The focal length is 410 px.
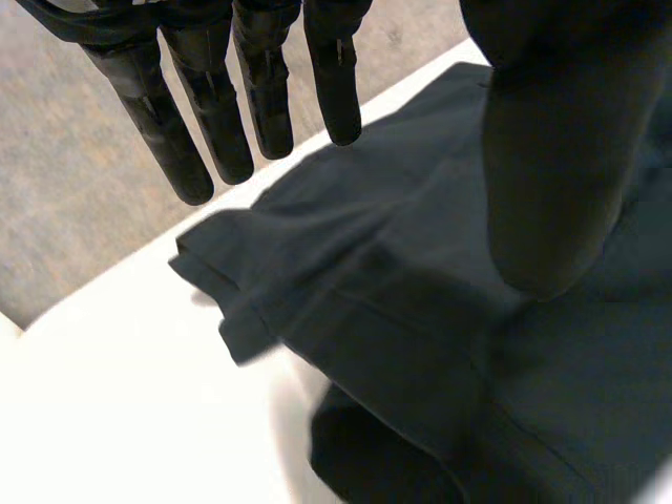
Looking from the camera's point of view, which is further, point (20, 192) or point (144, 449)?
point (20, 192)

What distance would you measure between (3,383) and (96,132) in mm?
354

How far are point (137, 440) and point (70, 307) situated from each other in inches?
14.68

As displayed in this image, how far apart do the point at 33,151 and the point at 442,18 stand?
70.7 centimetres

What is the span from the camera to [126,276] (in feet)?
1.95

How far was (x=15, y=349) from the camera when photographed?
0.56 m

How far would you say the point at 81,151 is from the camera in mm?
597

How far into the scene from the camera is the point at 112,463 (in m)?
0.31

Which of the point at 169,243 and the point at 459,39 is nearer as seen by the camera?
the point at 169,243

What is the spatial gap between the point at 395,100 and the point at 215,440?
23.04 inches

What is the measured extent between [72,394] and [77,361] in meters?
0.06

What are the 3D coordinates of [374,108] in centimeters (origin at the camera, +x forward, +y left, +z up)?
(70.1, -6.4, 25.0)

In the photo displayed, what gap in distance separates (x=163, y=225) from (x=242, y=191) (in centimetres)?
14.7

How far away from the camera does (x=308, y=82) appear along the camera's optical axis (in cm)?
69.9

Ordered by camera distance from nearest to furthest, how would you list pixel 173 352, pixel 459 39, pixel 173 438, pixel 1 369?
1. pixel 173 438
2. pixel 173 352
3. pixel 1 369
4. pixel 459 39

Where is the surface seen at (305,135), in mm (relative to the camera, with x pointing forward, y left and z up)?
(731, 57, 212)

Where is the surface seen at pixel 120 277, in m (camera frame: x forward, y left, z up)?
(0.600, 0.317, -0.033)

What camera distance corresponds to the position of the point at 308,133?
2.401ft

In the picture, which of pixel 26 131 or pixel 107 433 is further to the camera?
pixel 26 131

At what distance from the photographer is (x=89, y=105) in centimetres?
58.1

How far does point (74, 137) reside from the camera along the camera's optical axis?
0.59 m

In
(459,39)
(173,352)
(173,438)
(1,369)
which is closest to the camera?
(173,438)

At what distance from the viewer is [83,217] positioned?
0.63 meters
